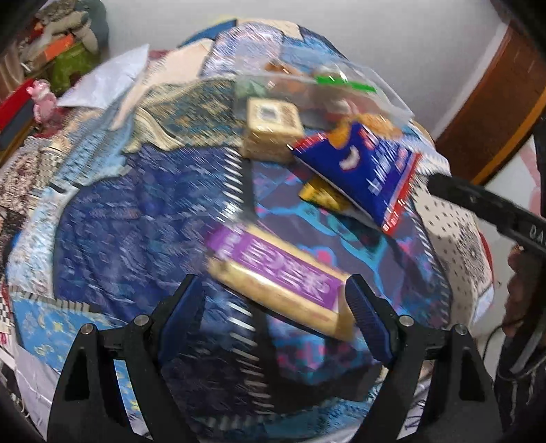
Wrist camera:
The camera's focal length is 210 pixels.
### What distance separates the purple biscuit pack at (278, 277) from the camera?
12.3 centimetres

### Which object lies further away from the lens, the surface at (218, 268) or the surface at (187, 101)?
The surface at (187, 101)

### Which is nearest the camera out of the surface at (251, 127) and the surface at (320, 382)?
The surface at (320, 382)

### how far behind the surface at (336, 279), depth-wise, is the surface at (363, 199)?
2.5 centimetres

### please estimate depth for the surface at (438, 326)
14.5 centimetres

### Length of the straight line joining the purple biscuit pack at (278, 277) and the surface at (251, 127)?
13.3 centimetres

